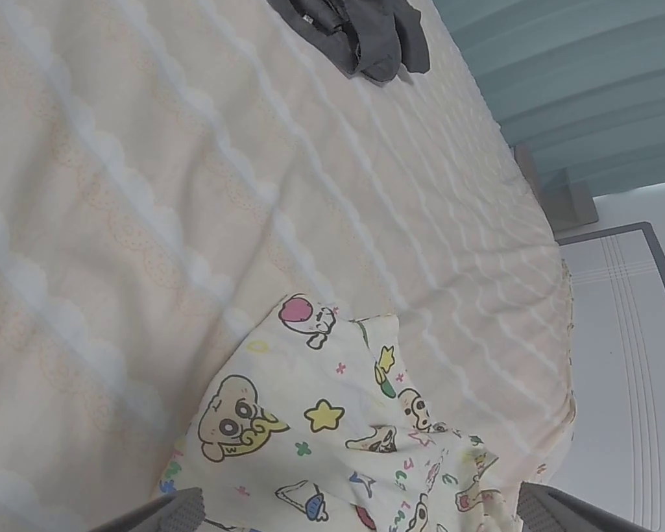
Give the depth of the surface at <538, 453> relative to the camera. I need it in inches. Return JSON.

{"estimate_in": 18.1}

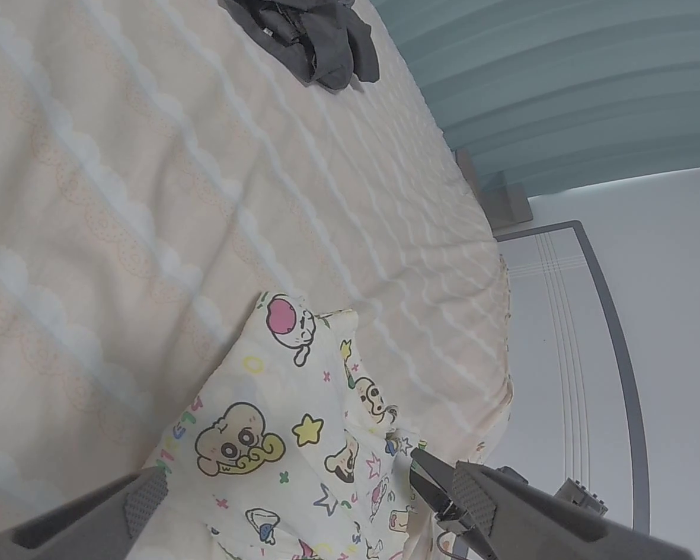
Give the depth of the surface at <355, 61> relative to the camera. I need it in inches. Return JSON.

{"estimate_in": 18.0}

